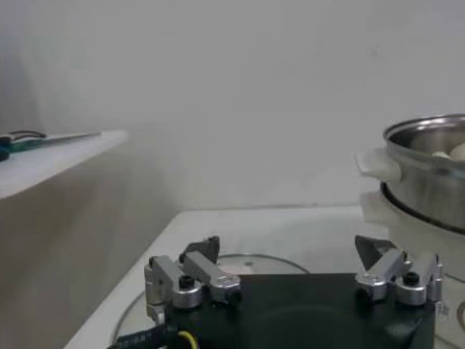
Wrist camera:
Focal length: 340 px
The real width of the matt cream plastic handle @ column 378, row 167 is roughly 4.3 cm.
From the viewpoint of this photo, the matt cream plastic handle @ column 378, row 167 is 39.3 cm away.
